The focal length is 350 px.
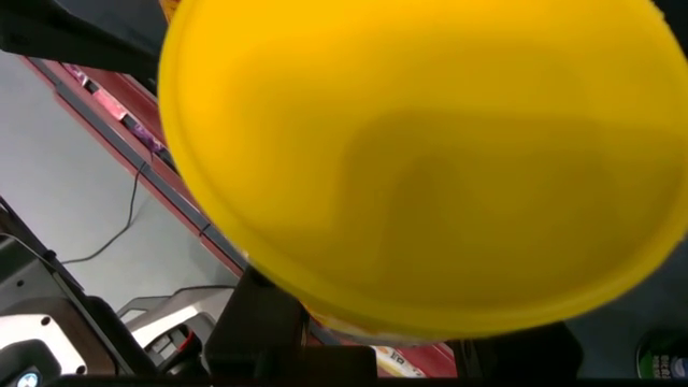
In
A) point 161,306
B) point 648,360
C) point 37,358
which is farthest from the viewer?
point 161,306

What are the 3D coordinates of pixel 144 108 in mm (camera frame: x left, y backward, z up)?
(184, -322, 80)

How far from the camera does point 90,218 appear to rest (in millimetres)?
1163

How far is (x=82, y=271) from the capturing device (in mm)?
1141

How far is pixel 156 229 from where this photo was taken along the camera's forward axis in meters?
1.167

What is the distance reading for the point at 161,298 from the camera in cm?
110.9

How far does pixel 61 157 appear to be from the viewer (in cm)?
121.4

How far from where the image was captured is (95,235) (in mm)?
1152

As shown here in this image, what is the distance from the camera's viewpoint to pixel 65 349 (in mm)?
327

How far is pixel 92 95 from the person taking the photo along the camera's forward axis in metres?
0.792

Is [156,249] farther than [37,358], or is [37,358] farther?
[156,249]

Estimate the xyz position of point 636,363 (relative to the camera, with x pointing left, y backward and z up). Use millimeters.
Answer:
(-198, -238, -115)

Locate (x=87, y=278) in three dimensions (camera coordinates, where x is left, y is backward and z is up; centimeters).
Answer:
(83.9, -114.0, -27.6)

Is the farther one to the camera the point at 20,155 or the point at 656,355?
the point at 20,155

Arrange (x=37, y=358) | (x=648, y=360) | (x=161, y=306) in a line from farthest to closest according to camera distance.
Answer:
(x=161, y=306) → (x=37, y=358) → (x=648, y=360)

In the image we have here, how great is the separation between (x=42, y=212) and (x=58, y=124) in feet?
1.059

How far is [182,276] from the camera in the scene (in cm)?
113.0

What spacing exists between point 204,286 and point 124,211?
381 mm

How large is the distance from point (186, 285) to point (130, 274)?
0.192m

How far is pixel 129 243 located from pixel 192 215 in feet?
0.781

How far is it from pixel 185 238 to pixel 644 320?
3.829 feet

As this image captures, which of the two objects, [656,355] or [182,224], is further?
[182,224]

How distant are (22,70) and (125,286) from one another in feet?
3.063
